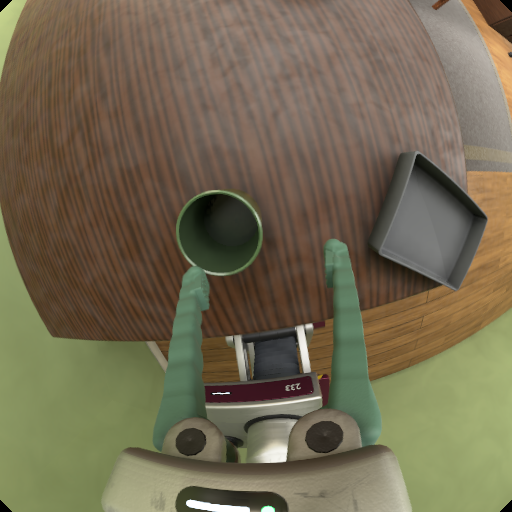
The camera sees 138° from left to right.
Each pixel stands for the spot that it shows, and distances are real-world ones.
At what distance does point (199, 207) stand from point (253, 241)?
74mm

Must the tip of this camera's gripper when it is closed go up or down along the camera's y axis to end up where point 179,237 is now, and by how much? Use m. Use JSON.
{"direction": "up", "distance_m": 0.026}

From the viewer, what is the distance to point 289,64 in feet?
0.647

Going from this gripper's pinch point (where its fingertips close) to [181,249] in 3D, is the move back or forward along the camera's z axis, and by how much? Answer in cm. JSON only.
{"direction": "forward", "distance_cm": 2.4}

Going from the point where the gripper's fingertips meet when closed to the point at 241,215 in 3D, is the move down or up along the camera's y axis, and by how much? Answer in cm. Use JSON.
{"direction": "up", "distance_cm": 6.0}

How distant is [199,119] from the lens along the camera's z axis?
229mm

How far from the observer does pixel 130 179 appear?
258mm

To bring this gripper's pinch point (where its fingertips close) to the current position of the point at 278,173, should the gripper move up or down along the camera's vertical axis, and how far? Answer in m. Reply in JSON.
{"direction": "up", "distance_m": 0.111}

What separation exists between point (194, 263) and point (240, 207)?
0.327 feet

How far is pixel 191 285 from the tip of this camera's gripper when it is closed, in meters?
0.061

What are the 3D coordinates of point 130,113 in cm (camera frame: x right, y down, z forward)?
(-18.2, -20.6, 22.2)

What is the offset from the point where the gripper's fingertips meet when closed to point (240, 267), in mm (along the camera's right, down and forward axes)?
(-22, 3, 30)

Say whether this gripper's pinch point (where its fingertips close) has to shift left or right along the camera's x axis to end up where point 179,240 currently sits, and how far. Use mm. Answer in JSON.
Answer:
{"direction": "left", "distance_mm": 80}

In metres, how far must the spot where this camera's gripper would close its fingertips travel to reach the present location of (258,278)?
0.132

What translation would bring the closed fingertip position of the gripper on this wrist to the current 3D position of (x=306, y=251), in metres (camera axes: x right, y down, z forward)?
(0.062, -0.014, 0.113)

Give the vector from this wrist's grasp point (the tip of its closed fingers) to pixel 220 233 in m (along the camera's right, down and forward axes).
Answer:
(-0.053, -0.038, 0.102)

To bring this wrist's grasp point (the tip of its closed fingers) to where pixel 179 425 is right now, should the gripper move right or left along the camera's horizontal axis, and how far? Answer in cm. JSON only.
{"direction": "left", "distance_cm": 2.9}

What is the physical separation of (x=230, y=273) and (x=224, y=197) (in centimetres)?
10.7

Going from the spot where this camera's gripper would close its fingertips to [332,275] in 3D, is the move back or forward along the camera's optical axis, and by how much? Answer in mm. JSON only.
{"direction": "back", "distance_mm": 42}

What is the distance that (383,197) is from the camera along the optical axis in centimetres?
25.4
